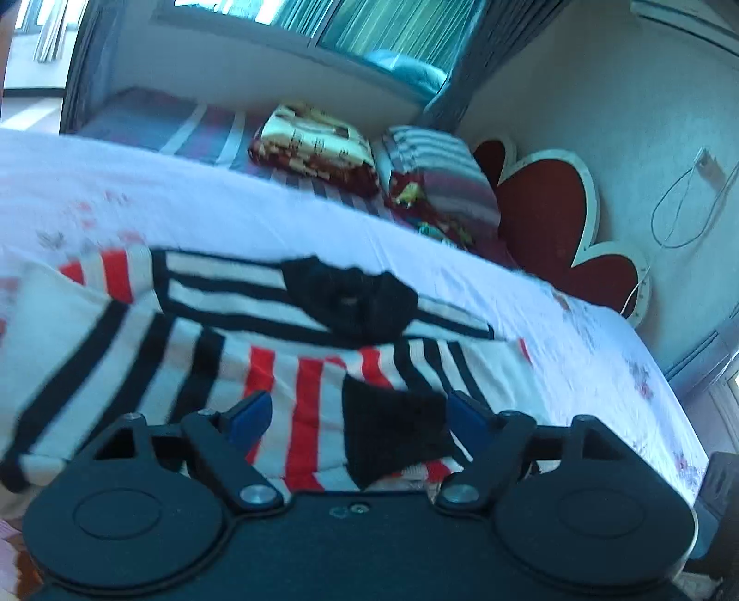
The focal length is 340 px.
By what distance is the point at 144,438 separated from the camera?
7.5 centimetres

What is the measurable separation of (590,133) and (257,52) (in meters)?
1.667

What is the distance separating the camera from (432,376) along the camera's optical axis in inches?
11.29

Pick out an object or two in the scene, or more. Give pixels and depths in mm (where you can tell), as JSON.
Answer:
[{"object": "black cuff", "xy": [393, 435]}, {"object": "bed sheet", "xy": [324, 217], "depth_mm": 422}, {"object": "red heart-shaped headboard", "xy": [545, 204], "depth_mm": 1398}, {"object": "small white sweater", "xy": [139, 324], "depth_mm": 188}]

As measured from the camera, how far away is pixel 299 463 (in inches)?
7.30

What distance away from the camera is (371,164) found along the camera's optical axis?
3.877 ft

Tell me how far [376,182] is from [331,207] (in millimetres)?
863

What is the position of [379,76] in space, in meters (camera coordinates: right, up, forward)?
(0.098, 1.261, 1.502)

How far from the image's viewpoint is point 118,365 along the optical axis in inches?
6.45

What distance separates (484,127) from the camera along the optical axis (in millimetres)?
1757

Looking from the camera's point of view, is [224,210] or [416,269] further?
[416,269]

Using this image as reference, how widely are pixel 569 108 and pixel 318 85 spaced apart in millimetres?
1326

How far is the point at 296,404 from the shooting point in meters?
0.213

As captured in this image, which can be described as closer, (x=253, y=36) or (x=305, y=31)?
(x=253, y=36)

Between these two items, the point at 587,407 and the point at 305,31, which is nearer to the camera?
the point at 587,407

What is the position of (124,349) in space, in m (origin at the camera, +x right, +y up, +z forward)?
(-0.144, -0.021, 0.173)

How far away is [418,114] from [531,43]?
892 mm

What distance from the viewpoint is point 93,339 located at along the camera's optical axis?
0.165 meters
